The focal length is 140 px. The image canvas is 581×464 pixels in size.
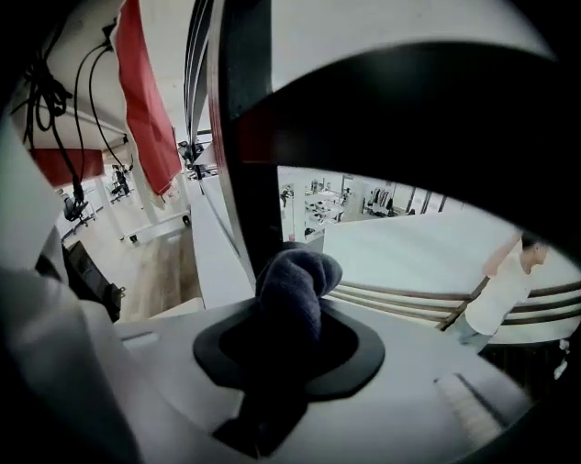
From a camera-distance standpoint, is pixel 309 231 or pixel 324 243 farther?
pixel 309 231

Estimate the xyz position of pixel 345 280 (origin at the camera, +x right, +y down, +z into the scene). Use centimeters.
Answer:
(91.5, 80.7, 216.3)

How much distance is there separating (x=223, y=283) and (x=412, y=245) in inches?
66.32

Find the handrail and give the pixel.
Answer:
[410, 108]

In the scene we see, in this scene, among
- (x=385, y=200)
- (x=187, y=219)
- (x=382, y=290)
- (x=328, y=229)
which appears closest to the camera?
(x=187, y=219)

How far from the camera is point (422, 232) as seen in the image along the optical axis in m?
1.062

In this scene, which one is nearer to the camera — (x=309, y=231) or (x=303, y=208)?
(x=303, y=208)

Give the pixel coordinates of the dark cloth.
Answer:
[295, 281]

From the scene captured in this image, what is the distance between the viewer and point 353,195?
286.86 inches

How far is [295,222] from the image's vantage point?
171.46 inches

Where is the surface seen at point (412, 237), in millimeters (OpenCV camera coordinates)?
(1262, 65, 1162)

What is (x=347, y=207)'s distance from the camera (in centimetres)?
764.3

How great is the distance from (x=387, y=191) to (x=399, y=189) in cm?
63.1

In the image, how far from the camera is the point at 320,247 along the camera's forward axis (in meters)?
4.853

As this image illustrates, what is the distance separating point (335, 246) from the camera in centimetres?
214.4

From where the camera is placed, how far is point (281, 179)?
10.478ft

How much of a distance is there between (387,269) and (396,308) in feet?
1.976

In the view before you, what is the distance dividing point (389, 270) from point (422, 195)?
256.14 inches

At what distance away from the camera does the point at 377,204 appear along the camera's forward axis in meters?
6.622
